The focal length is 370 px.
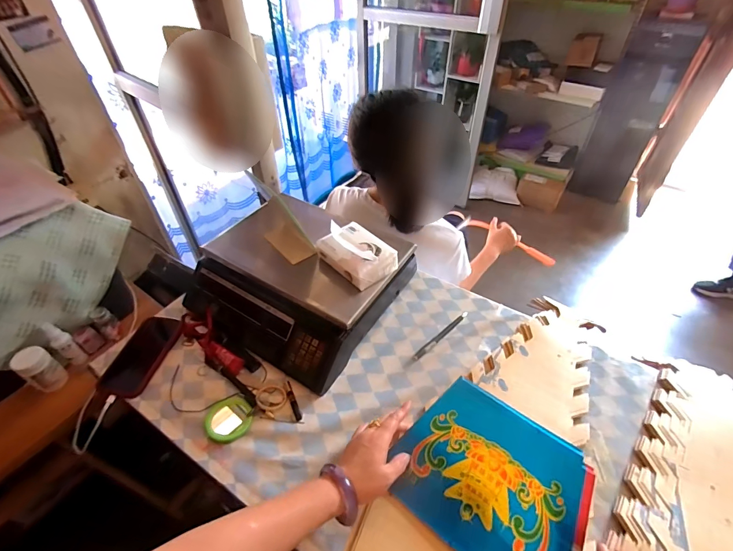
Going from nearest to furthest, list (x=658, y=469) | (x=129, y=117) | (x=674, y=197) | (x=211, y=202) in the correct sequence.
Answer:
(x=658, y=469), (x=129, y=117), (x=211, y=202), (x=674, y=197)

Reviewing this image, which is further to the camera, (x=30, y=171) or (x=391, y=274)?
(x=30, y=171)

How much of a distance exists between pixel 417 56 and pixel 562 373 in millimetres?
2220

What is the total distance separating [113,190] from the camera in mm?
1208

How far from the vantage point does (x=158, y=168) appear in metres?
1.577

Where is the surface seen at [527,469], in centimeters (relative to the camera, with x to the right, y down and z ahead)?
(20.3, 24.5, 46.4)

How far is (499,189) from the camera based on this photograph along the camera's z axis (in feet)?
8.699

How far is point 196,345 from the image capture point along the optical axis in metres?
0.683

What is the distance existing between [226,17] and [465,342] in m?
0.744

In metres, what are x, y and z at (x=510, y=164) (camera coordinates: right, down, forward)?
(1.045, -0.802, 2.661)

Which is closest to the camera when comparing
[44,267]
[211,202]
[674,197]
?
[44,267]

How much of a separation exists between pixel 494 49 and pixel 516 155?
0.985 m

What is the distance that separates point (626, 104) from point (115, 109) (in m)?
2.728

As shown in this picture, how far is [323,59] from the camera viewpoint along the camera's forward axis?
2018 millimetres

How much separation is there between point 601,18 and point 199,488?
9.745 ft

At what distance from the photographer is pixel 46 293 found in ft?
2.384

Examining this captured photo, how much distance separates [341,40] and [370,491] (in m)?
2.310

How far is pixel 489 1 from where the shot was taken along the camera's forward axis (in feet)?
5.525

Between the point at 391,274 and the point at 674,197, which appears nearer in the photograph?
the point at 391,274

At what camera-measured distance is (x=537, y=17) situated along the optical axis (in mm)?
2175

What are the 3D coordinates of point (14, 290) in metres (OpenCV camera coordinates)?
(-0.662, 0.028, 0.690)

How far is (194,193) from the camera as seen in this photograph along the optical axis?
1754 mm
